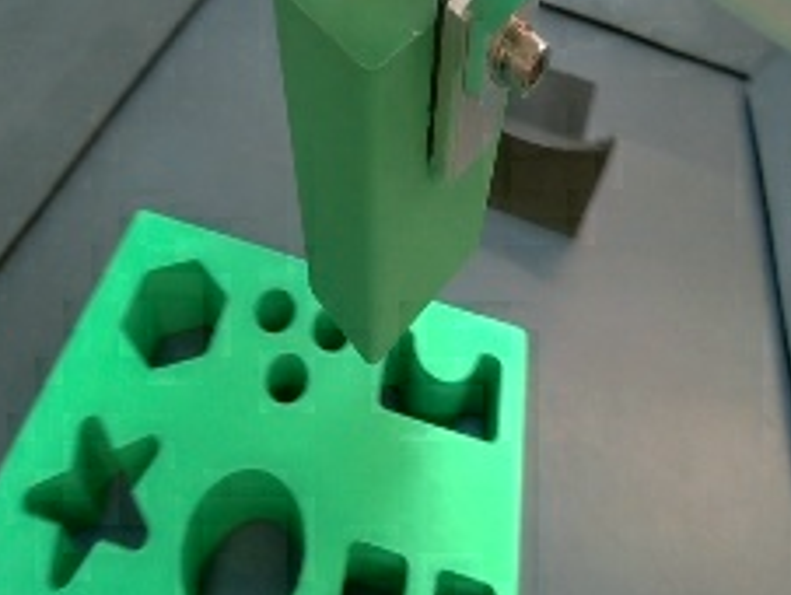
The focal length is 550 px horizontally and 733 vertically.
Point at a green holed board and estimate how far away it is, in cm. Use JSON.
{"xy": [201, 400], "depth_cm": 26.2}
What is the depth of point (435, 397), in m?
0.292
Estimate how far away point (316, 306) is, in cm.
29.6
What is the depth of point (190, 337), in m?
0.328
